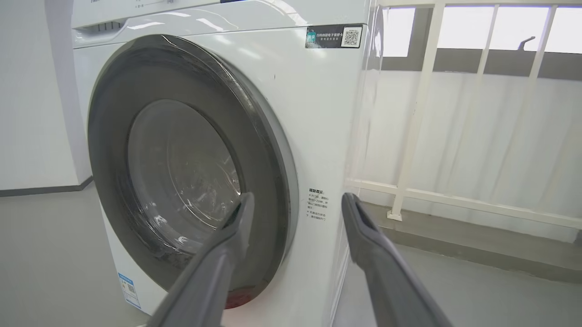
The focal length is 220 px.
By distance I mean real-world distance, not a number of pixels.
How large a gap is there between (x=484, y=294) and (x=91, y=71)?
131.1 centimetres

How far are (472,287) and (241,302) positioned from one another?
35.22 inches

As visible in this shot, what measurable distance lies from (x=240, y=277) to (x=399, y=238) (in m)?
0.89

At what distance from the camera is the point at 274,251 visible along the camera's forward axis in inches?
12.01

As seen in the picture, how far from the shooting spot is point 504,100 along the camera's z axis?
0.87m

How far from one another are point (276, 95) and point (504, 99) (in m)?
1.07

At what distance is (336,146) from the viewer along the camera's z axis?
289mm

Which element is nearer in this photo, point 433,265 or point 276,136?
point 276,136

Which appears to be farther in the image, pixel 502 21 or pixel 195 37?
pixel 502 21

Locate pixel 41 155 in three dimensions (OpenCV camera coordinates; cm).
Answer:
(-144.1, -3.2, 122.4)

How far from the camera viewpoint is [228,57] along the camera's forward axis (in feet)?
1.03

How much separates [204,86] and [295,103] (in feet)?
0.41

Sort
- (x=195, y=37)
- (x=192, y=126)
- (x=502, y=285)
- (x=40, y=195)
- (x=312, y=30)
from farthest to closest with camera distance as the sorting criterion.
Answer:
(x=40, y=195) > (x=502, y=285) > (x=192, y=126) > (x=195, y=37) > (x=312, y=30)

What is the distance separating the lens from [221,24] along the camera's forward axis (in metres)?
0.31

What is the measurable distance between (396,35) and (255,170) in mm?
975

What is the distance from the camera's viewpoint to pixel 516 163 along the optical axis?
35.69 inches

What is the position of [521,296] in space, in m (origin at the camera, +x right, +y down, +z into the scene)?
(0.827, 0.484, 0.728)

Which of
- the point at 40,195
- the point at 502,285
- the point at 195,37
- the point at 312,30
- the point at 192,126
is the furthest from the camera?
the point at 40,195

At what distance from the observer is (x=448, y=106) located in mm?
945

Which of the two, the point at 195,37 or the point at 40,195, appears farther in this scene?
the point at 40,195

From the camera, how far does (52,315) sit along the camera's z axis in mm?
583

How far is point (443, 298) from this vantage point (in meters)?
0.74

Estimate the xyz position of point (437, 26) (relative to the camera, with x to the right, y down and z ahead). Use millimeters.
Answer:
(569, -518, 830)
